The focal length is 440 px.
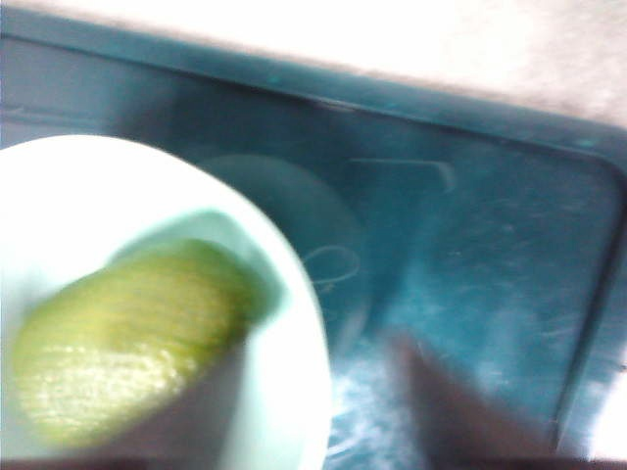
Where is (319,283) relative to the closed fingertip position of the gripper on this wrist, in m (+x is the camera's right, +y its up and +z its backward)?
(-0.001, 0.012, -0.030)

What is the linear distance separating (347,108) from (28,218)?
3.77 inches

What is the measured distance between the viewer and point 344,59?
143 mm

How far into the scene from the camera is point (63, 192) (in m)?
0.112

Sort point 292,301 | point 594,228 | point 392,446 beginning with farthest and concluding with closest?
1. point 392,446
2. point 594,228
3. point 292,301

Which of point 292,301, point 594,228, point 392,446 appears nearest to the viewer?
point 292,301

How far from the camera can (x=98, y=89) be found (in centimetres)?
15.7

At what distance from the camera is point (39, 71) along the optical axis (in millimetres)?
160

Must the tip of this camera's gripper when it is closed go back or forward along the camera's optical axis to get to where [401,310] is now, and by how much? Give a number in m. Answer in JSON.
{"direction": "forward", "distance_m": 0.026}

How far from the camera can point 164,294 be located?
0.352 feet

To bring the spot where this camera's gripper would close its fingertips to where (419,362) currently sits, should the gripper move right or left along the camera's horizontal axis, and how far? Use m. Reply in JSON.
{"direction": "right", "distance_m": 0.021}

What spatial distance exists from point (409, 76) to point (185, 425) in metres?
0.117

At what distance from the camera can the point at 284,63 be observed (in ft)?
0.465

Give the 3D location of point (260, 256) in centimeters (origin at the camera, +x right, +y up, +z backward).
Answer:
(-1.6, -0.6, -11.2)

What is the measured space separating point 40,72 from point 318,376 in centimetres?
14.9

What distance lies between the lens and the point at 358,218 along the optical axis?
14.7 centimetres

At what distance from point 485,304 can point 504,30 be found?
3.35 inches

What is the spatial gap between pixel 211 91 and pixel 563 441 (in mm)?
163

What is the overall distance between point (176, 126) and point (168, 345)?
0.083 meters

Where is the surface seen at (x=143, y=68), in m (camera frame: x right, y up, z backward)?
(-0.061, 0.057, -0.153)

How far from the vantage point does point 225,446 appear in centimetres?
8.5

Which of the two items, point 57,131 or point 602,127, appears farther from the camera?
point 57,131

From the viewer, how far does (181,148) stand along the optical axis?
0.155m

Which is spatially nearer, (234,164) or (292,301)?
(292,301)

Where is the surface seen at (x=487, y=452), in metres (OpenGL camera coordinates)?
(0.025, -0.033, -0.067)

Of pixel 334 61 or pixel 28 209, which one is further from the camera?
pixel 334 61

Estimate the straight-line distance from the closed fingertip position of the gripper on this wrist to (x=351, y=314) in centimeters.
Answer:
3.1
